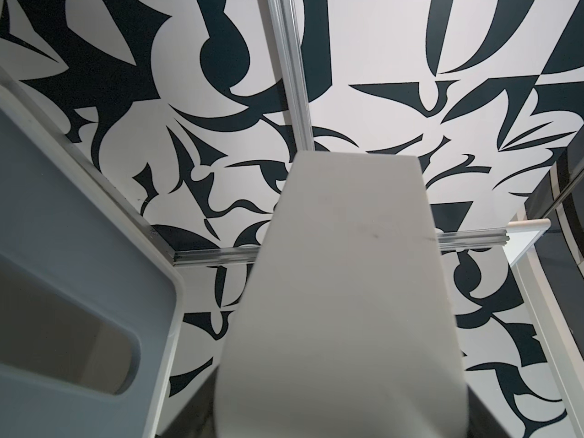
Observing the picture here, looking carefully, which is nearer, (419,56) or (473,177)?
(419,56)

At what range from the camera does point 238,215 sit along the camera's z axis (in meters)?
0.81

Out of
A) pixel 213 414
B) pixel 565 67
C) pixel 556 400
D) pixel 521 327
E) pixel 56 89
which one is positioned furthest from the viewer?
pixel 521 327

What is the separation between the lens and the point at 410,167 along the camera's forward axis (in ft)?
0.41

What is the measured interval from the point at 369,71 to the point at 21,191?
446 mm

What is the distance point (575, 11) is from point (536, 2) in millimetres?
62

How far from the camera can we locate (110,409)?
0.17 meters

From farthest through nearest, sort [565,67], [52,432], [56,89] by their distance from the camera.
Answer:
1. [56,89]
2. [565,67]
3. [52,432]

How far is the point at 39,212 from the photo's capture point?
14.9 centimetres

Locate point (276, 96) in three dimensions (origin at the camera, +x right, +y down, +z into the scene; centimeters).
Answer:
(-2.2, -19.6, 52.3)

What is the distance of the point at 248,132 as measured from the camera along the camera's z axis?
0.59 metres

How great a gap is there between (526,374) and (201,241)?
2.846 ft

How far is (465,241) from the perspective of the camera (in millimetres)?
782

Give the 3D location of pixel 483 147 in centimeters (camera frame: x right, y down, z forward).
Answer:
(37.7, -13.1, 55.6)

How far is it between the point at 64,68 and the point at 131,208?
1.077ft

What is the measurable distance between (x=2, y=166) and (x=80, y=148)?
57.6 cm

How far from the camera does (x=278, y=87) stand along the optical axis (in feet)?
1.67

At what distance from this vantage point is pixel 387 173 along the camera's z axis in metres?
0.12

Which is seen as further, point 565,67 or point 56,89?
point 56,89

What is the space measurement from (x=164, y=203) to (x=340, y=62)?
521 millimetres

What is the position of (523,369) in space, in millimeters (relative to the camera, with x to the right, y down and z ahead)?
(528, 321, 650)

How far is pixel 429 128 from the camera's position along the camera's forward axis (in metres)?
0.54

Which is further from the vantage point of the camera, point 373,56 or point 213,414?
point 373,56
